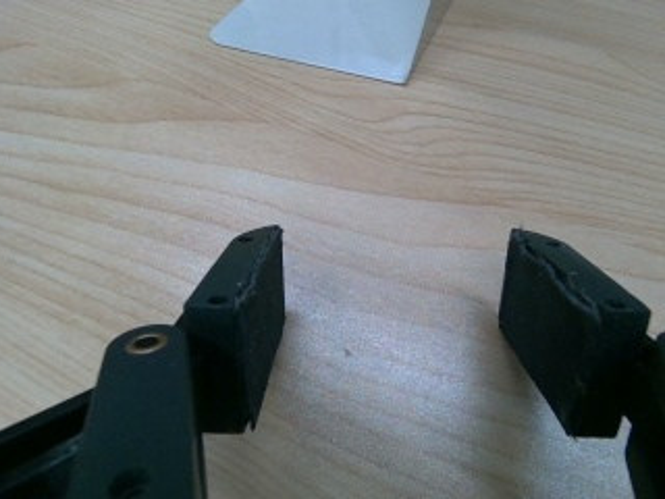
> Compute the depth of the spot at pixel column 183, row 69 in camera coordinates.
17.0 centimeters
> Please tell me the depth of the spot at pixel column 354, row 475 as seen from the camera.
8.8 centimeters
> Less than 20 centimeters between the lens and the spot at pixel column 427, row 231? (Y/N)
Y
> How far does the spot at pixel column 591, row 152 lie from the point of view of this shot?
13.8 centimeters
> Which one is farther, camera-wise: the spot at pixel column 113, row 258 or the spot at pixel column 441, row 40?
the spot at pixel column 441, row 40
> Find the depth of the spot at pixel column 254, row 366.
7.3 centimeters
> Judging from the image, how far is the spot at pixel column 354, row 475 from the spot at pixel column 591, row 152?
11.9 centimeters
